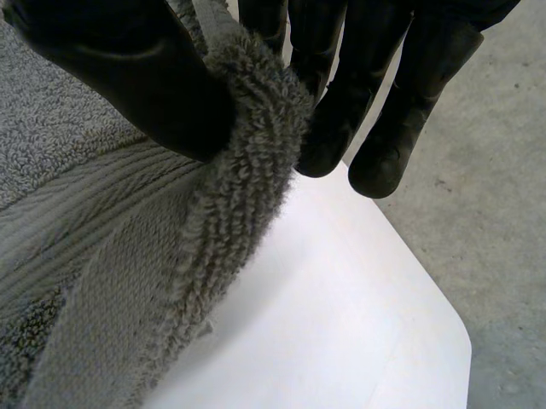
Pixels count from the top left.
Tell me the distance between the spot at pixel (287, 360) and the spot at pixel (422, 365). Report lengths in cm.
Around 22.4 centimeters, point to point.
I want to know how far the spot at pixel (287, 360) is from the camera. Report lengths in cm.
That's 27.5 centimeters.
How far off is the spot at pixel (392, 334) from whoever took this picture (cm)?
Maybe 39.6 centimeters.
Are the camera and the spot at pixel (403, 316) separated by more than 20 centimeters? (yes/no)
Yes
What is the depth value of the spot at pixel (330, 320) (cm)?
Roughly 33.8 centimeters from the viewpoint.
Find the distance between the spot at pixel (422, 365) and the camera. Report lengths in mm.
Somewhere near 402 millimeters.
